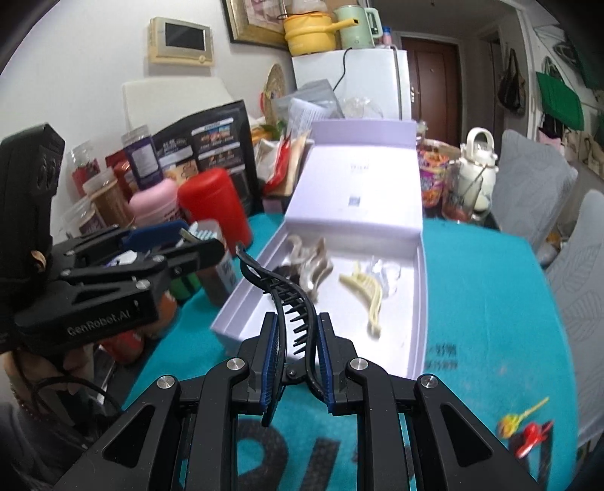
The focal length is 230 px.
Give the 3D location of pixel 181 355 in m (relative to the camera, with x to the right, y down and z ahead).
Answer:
(-0.161, 0.136, 0.274)

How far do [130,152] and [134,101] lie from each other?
0.18 metres

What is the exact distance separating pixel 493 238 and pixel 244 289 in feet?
1.48

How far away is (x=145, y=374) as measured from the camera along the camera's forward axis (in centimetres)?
25.2

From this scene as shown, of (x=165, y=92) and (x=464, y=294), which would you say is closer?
(x=464, y=294)

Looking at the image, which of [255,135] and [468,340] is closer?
[468,340]

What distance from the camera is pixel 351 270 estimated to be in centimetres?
34.8

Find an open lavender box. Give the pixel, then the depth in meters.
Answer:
(421, 287), 0.250 meters

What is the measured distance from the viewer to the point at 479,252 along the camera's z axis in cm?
31.4

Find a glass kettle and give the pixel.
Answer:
(476,170)

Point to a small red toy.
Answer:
[529,438]

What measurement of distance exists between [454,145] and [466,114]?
0.64m

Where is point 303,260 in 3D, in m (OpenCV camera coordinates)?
(0.009, 0.003, 0.329)

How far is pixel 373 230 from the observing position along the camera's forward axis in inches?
13.15

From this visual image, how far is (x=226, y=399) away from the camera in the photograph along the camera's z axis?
0.06 meters

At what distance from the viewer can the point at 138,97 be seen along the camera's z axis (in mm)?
339

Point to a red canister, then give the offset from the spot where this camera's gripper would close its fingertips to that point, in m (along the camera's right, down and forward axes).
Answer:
[215,204], offset (-0.134, -0.124, 0.228)

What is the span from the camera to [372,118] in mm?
627

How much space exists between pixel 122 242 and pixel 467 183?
0.54 metres

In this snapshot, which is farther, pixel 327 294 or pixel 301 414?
pixel 327 294

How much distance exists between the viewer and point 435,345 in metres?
0.23
